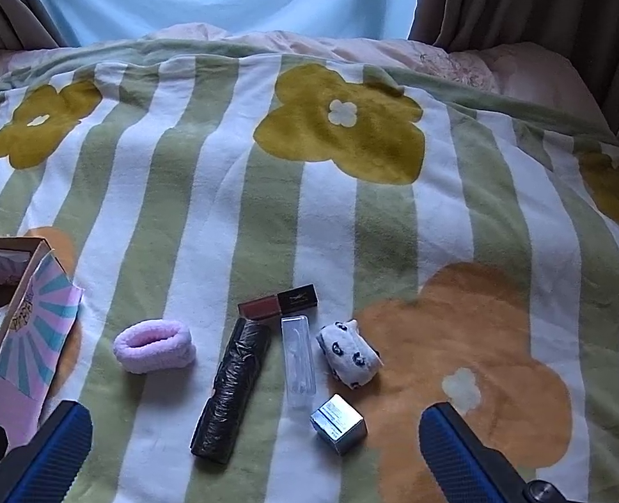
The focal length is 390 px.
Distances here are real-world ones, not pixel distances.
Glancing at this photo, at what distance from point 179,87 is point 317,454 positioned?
2.005 feet

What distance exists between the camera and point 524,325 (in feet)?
1.281

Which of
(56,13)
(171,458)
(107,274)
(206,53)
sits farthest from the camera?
(56,13)

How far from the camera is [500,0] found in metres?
0.639

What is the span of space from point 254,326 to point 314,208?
15.6cm

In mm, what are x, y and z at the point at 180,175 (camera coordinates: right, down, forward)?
(-168, -105, 496)

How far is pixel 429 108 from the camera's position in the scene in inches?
22.33

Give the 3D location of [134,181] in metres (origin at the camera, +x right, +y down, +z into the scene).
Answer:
(-0.240, -0.103, 0.503)

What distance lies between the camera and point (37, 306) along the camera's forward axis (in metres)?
0.329

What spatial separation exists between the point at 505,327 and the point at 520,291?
0.045 meters

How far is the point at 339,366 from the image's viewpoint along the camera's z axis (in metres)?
0.363

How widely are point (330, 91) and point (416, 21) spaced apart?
37.1cm

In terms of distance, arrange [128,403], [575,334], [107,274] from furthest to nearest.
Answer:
[107,274], [575,334], [128,403]

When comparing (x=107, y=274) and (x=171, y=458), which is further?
(x=107, y=274)

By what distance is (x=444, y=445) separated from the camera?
93 mm

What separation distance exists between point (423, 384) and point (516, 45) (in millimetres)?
769

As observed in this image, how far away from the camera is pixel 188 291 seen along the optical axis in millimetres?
427

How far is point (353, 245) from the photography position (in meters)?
0.443

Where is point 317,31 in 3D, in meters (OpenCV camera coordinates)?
(0.041, -0.599, 0.946)

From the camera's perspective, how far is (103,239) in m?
0.464

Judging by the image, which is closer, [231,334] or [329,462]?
[329,462]

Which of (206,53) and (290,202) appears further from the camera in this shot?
(206,53)

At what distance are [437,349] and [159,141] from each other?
45.3cm
